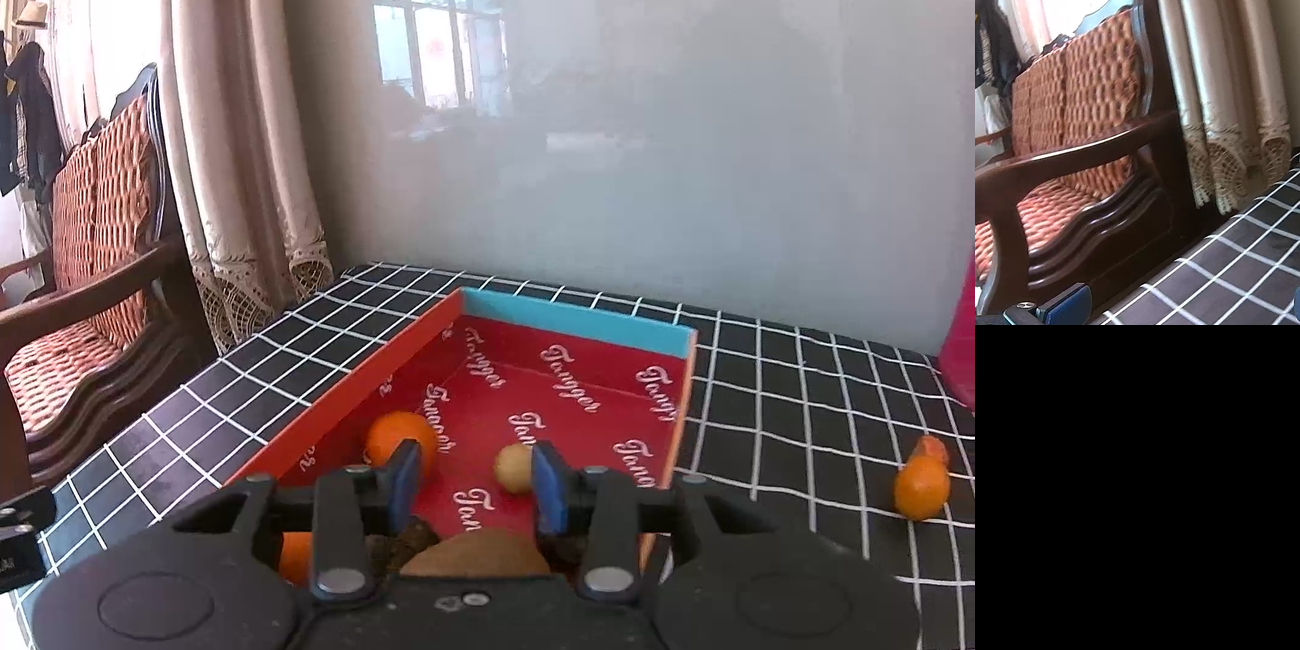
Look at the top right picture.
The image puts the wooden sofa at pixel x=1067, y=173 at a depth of 567 mm.
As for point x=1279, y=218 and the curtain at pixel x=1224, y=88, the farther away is the curtain at pixel x=1224, y=88.
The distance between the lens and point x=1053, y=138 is 1223 mm.
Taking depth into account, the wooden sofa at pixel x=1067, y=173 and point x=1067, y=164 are 16 mm apart.
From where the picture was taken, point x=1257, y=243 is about 295 mm away.
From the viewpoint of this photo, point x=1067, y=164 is 564 mm away.
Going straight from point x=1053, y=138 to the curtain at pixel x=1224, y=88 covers 829 mm.
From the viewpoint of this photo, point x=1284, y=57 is 554 mm away.
